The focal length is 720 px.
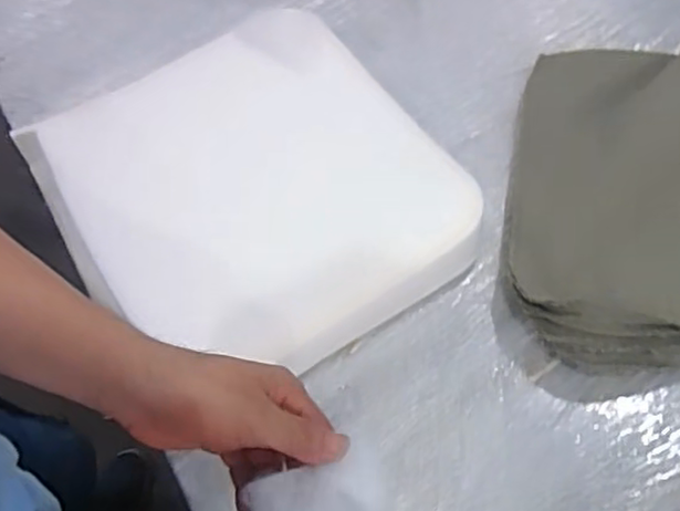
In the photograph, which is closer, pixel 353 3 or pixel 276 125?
pixel 276 125

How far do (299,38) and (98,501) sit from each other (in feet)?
3.018

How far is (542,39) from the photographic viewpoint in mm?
999

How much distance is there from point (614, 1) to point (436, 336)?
58.1 centimetres

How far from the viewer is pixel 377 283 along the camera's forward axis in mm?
772

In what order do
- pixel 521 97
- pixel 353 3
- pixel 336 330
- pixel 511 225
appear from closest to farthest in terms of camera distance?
pixel 336 330, pixel 511 225, pixel 521 97, pixel 353 3

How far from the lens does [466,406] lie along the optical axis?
729 millimetres

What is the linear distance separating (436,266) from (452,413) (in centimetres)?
15.7

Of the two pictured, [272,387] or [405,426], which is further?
[405,426]

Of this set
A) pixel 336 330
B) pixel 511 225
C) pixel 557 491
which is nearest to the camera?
pixel 557 491

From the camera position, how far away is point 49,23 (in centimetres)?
111.1

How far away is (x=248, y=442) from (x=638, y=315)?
17.23 inches

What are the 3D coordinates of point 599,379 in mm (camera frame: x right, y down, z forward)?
(268, 128, 726)

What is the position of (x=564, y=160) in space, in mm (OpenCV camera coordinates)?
(276, -115, 871)

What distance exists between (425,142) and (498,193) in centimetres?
10.9

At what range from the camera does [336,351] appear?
76.1 centimetres

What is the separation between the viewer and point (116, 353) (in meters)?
0.429

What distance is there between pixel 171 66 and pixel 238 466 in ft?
2.097

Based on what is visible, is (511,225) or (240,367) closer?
(240,367)

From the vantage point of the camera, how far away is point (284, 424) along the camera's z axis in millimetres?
438

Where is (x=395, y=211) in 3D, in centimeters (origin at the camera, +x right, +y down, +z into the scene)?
(6.5, -5.0, 82.3)

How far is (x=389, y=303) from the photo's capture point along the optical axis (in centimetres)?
76.2

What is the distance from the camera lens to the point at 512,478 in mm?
686
